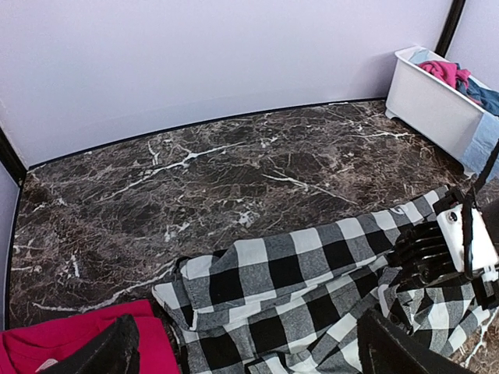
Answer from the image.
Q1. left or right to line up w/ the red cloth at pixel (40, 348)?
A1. Left.

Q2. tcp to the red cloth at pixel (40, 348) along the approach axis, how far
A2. Around 0.050 m.

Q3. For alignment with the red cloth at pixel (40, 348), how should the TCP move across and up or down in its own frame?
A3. Left by 0.235 m, down by 0.166 m.

